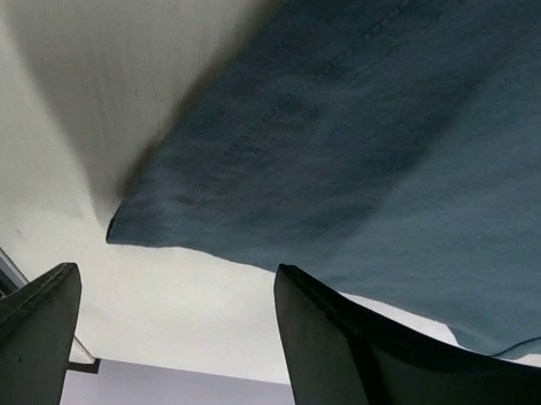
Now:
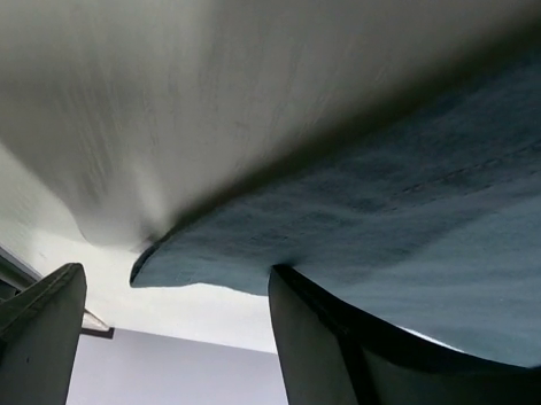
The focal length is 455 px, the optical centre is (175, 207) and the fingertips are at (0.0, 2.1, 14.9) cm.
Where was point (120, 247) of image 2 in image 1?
[101, 209]
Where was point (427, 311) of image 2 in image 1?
[409, 270]
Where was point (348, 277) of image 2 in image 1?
[327, 221]
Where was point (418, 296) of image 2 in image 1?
[395, 240]
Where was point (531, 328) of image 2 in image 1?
[511, 281]
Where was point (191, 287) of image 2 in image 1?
[170, 258]
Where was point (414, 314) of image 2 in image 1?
[398, 279]
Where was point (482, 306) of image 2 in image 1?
[460, 250]
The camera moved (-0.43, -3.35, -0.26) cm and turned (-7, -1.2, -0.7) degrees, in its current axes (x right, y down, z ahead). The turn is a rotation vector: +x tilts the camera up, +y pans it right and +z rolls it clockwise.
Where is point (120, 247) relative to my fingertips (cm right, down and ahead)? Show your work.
In image 1: (101, 209)
Lens distortion: small
Corrected for the turn = (101, 209) rotated by (7, 1.2, 0.7) degrees = (111, 152)
Disparity in y = 152 - 247 = -95 px
Pixels from centre = 152 - 207 = -55 px
Depth = (focal length * move down - pixels from centre * move ahead) / disparity = (455 * (-3.35) - (-55) * (-0.26)) / (-95) = (-1524.25 - 14.3) / (-95) = -1538.55 / (-95) = 16.2 cm
Right of the camera = (x - centre x) * depth / focal length = (120 - 175) * 16.2 / 455 = -2.0 cm
Down from the camera = (y - centre y) * depth / focal length = (247 - 207) * 16.2 / 455 = 1.4 cm
Offset = (right, down, depth) - fingertips = (-2.0, 1.4, 16.2) - (0.0, 2.1, 14.9) = (-2.0, -0.7, 1.3) cm
Between the fingers? maybe
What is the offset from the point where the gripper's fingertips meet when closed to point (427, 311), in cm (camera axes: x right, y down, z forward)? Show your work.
In image 1: (409, 270)
Lens distortion: small
Corrected for the turn = (409, 270) rotated by (7, 1.2, 0.7) degrees = (418, 217)
Disparity in y = 217 - 311 = -94 px
Pixels from centre = 217 - 207 = 10 px
Depth = (focal length * move down - pixels from centre * move ahead) / disparity = (455 * (-3.35) - 10 * (-0.26)) / (-94) = (-1524.25 - (-2.6)) / (-94) = -1521.65 / (-94) = 16.2 cm
Right of the camera ≈ 9.1 cm
Down from the camera ≈ 3.8 cm
Offset = (right, down, depth) - fingertips = (9.1, 3.8, 16.2) - (0.0, 2.1, 14.9) = (9.1, 1.7, 1.3) cm
Between the fingers? no
